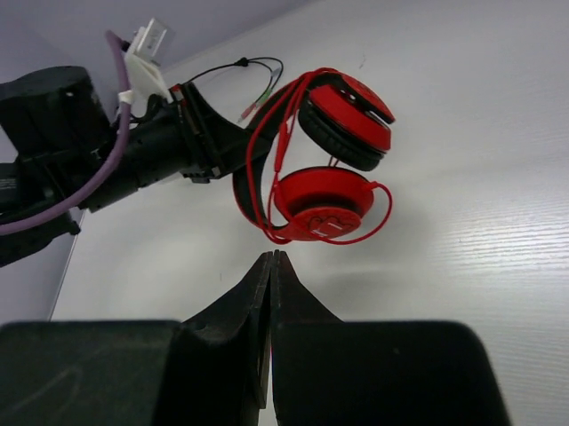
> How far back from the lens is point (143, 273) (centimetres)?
about 60.4 centimetres
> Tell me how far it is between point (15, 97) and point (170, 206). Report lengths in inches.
about 15.6 inches
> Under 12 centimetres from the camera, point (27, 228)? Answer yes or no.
no
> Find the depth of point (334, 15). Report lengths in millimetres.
about 609 millimetres
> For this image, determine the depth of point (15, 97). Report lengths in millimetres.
about 246 millimetres
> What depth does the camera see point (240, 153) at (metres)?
about 0.373 metres
